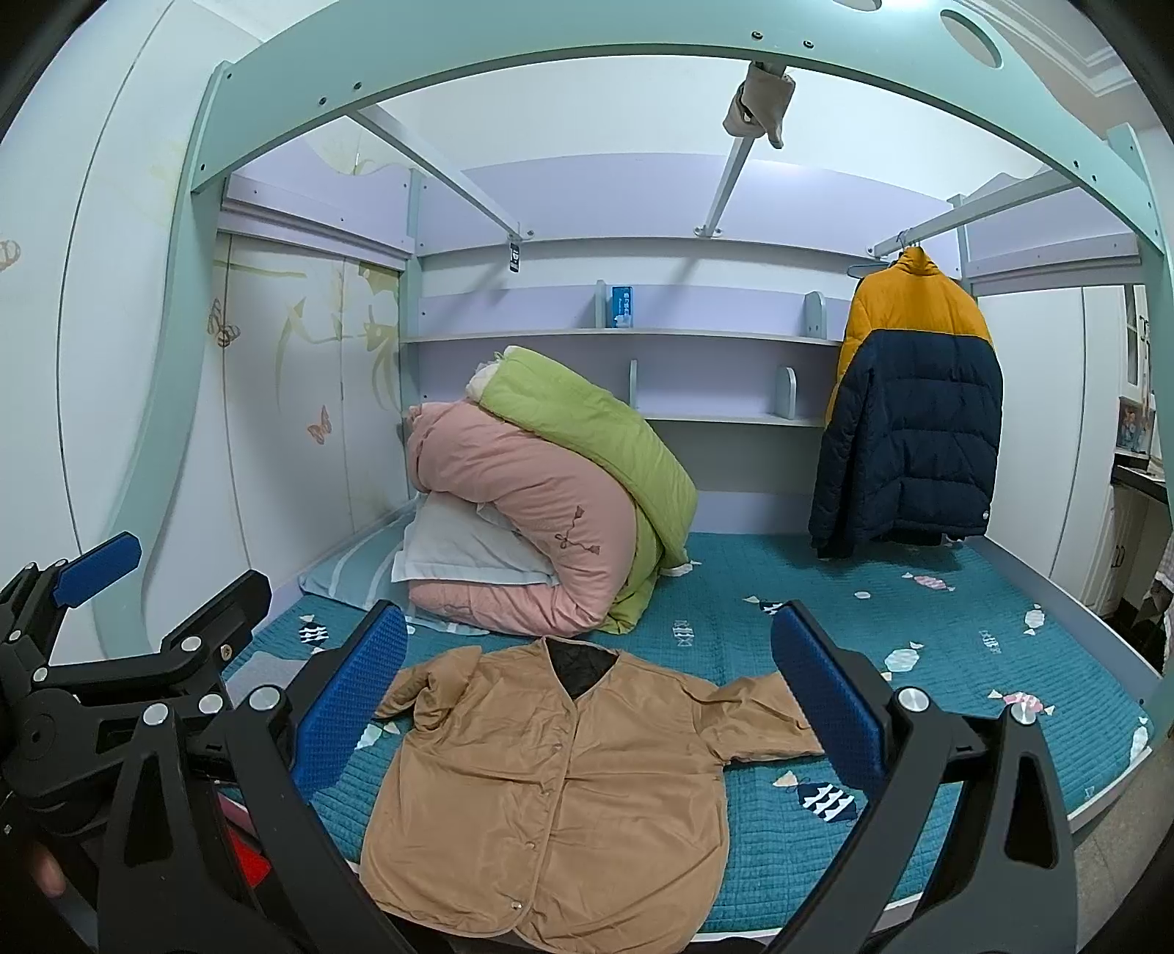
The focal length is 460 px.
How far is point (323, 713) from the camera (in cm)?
7.2
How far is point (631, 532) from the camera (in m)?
0.937
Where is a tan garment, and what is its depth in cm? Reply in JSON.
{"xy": [540, 813], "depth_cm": 46.5}
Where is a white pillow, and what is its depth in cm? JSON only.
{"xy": [450, 541], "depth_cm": 93.1}
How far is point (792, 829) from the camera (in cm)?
41.0
